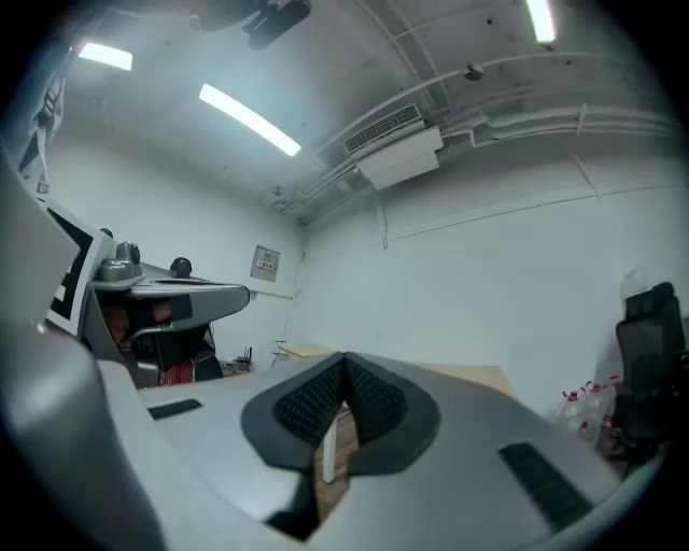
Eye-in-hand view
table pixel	[474, 372]
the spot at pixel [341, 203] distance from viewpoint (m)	2.42
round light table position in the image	No round light table in this image.
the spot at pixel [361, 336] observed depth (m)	1.75
